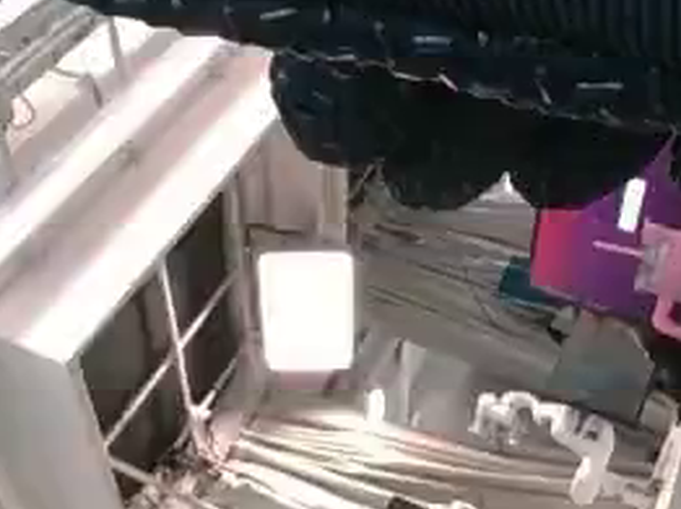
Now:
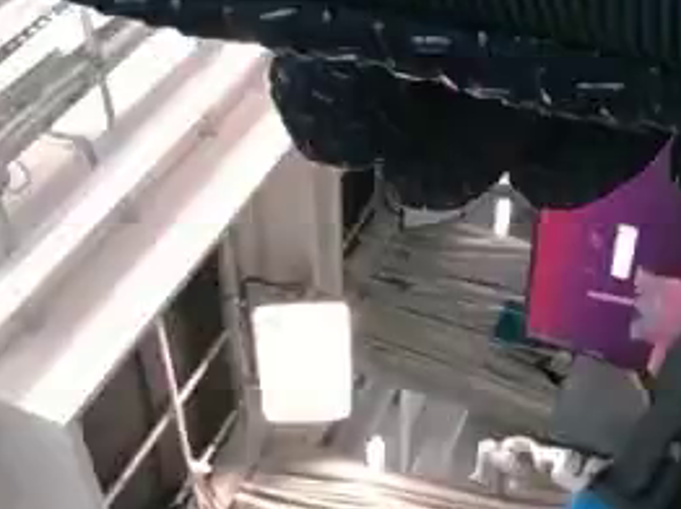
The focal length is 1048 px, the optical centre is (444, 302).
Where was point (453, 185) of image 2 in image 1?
on the gripper
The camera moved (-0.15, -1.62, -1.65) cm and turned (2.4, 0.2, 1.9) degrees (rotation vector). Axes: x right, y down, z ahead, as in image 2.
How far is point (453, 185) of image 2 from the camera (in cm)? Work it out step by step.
Match in image 1: it moves with the camera, so can't triangulate
Depth by eye ≈ 11.8 cm
